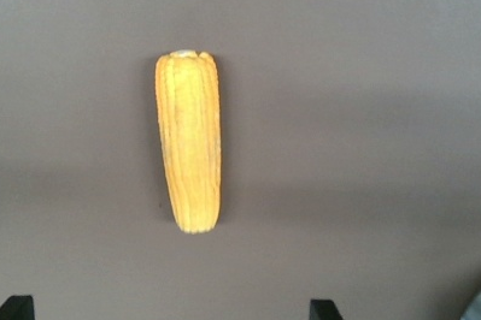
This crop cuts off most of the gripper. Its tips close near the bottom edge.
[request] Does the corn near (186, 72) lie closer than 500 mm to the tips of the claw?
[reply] yes
